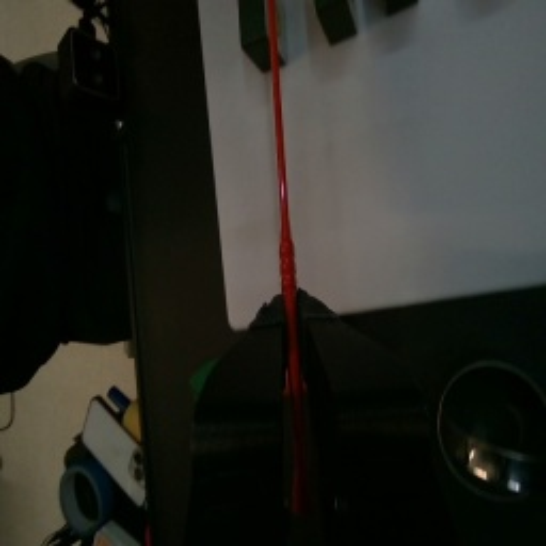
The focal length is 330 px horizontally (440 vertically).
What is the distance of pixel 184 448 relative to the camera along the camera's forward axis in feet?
1.016

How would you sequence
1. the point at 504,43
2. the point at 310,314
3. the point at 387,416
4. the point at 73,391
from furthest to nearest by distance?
1. the point at 73,391
2. the point at 504,43
3. the point at 310,314
4. the point at 387,416

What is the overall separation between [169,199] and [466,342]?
0.867ft

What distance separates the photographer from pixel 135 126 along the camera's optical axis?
341 mm

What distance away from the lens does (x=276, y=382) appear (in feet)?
0.262

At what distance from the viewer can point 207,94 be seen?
0.998 ft

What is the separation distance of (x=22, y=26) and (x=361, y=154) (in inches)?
72.88

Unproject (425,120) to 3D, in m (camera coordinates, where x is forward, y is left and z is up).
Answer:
(0.229, -0.104, 0.079)

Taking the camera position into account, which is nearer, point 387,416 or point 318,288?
point 387,416

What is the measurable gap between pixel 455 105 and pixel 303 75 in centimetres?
11.3

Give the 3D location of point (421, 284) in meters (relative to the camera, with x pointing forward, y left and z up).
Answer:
(0.229, -0.101, -0.006)

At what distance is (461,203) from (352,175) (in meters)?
0.075

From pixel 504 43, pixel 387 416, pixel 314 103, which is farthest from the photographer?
pixel 314 103

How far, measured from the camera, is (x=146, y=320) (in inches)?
13.03

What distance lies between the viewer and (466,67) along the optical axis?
0.219 metres

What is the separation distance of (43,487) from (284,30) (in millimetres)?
1766

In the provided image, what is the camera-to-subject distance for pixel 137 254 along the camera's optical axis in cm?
33.7

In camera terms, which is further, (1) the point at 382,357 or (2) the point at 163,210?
(2) the point at 163,210

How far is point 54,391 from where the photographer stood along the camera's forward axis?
140.7cm

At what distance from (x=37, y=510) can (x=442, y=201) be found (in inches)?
74.16

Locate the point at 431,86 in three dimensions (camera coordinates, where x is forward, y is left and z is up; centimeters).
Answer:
(22.8, -10.8, 9.6)

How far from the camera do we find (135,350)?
13.01 inches

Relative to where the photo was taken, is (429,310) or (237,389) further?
(429,310)
